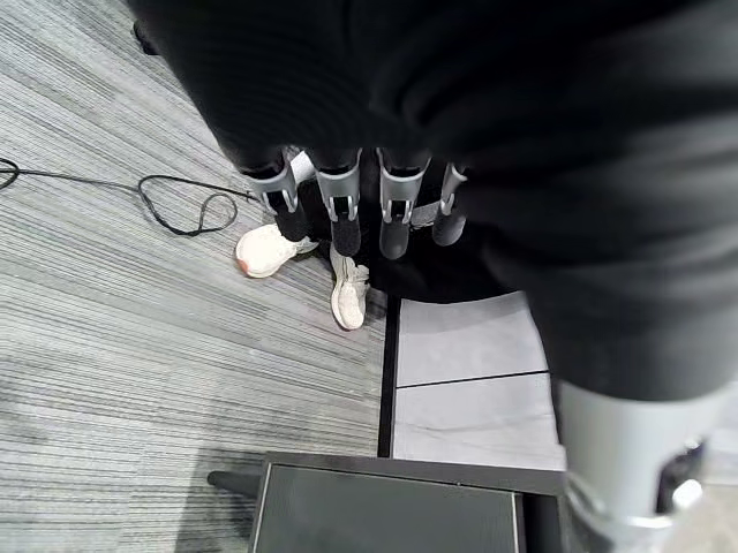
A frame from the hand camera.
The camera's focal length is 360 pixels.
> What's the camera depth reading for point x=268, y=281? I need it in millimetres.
The depth is 743mm.
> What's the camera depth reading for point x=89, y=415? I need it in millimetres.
I'd estimate 495mm.
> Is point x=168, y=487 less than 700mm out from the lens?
yes
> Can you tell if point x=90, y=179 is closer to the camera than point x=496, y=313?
yes
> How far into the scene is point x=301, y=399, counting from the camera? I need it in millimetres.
Looks like 736mm.
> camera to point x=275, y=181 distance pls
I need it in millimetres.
Around 122mm.
